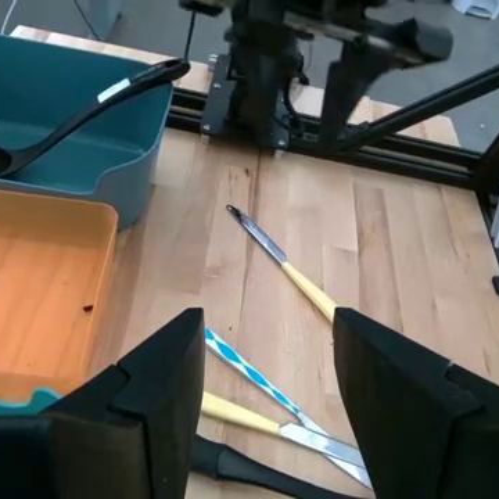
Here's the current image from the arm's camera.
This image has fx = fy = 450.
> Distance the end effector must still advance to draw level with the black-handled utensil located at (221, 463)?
189 millimeters
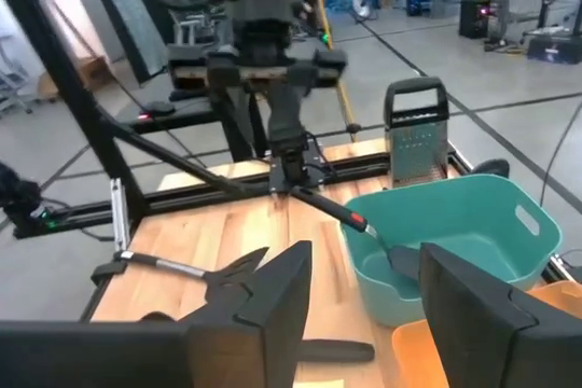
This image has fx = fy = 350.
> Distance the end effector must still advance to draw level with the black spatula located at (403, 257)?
363 millimeters
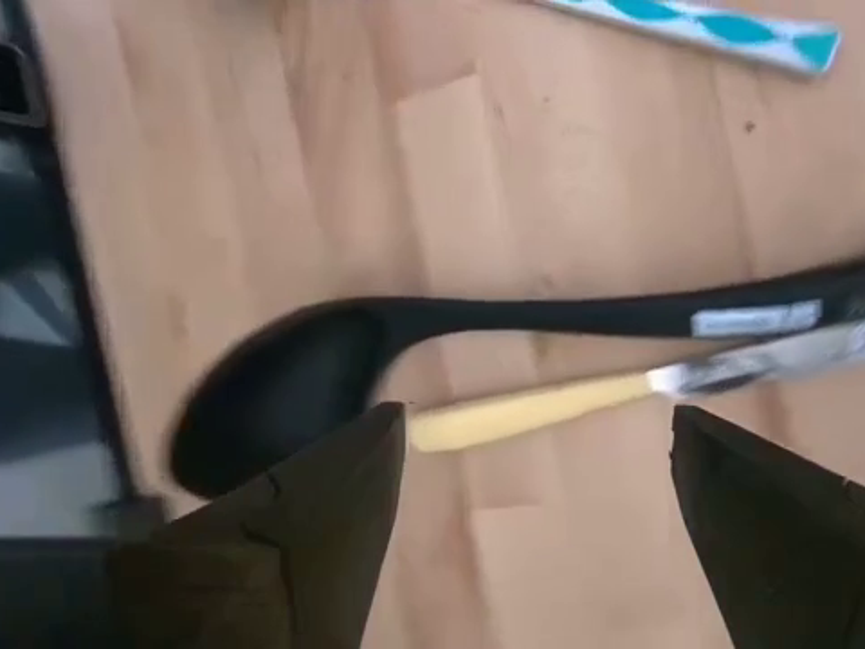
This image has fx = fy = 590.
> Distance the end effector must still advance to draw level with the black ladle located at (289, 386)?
131 millimeters
